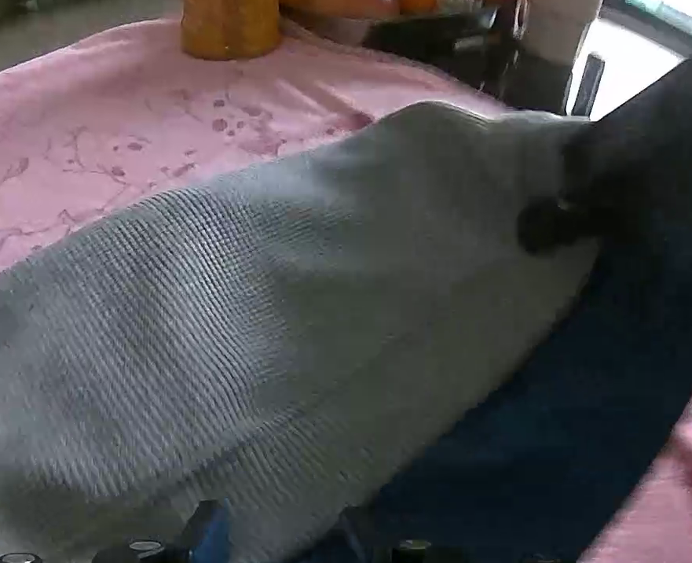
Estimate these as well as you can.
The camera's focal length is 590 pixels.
- pixel column 323, row 275 distance to camera: 23.7 centimeters.
- pixel column 184, row 282 distance to camera: 22.2 centimeters.
- pixel column 34, row 211 distance to camera: 31.6 centimeters.
- pixel column 92, row 50 distance to camera: 51.0 centimeters.
- pixel column 273, row 416 distance to camera: 18.6 centimeters.
- pixel column 50, row 355 distance to camera: 19.1 centimeters.
- viewer distance to pixel column 180, row 387: 18.8 centimeters.
- real distance pixel column 180, row 387 to pixel column 184, row 282: 4.9 centimeters.
